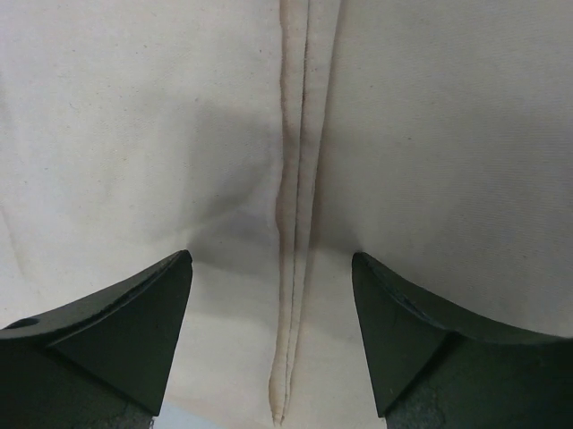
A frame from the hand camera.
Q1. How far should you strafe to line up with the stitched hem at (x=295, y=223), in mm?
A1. 9 mm right

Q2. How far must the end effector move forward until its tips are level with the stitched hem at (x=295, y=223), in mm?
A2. 10 mm

